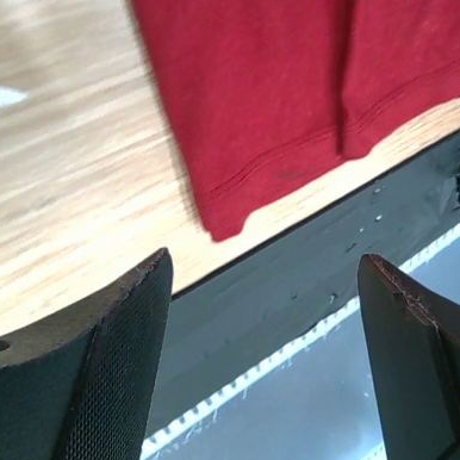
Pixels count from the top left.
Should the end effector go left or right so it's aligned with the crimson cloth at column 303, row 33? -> right
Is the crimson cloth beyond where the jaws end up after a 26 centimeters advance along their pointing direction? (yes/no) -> No.
